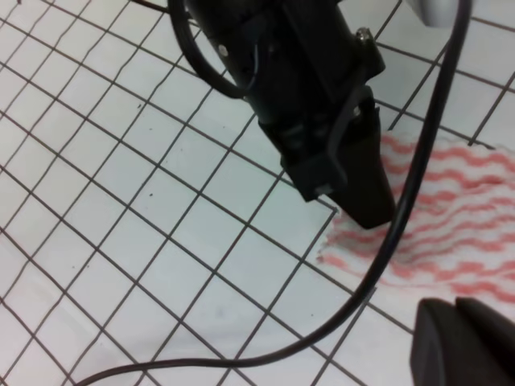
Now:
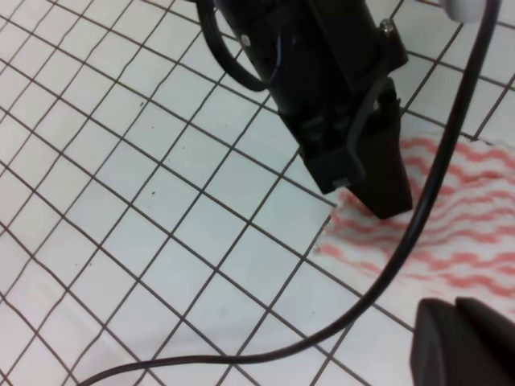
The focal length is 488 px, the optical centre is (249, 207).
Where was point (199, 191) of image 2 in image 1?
[197, 193]
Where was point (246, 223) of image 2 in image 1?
[244, 225]
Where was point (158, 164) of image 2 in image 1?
[155, 166]
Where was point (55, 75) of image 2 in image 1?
[52, 76]
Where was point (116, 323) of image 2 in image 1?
[113, 326]
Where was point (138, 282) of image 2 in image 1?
[135, 285]
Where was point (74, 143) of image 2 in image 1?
[71, 144]
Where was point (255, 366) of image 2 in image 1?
[254, 369]
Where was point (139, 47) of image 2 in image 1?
[136, 48]
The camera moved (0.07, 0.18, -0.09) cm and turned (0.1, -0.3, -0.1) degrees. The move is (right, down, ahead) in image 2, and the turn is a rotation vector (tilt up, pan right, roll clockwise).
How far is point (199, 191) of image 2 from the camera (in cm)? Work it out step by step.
In image 1: (197, 193)
Lens distortion: small
Without the rotation = (197, 193) rotated by (-0.1, 0.3, 0.1) degrees = (200, 194)
Disparity in y = 194 - 191 = 3 px, too small to triangulate
Depth by eye ≈ 35.8 cm
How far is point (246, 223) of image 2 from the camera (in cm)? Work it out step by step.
In image 1: (244, 225)
Lens distortion: small
Without the rotation = (244, 225) rotated by (-0.1, 0.3, 0.1) degrees = (247, 226)
Disparity in y = 226 - 223 = 3 px, too small to triangulate
Depth by eye ≈ 33.6 cm
